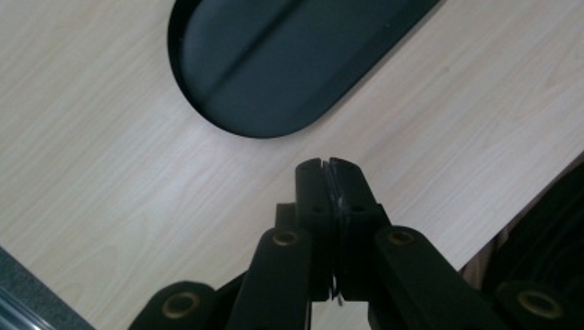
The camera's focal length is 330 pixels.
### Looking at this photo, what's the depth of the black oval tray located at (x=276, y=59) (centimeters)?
Around 29.2 centimeters.

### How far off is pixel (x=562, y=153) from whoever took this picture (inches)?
Depth: 12.2 inches.

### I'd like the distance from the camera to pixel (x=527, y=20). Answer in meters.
0.297 meters or so.

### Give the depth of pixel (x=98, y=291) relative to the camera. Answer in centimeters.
30.5 centimeters.

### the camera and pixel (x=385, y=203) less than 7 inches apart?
No

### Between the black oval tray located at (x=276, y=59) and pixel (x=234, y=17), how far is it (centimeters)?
Best guess: 5.1 centimeters.

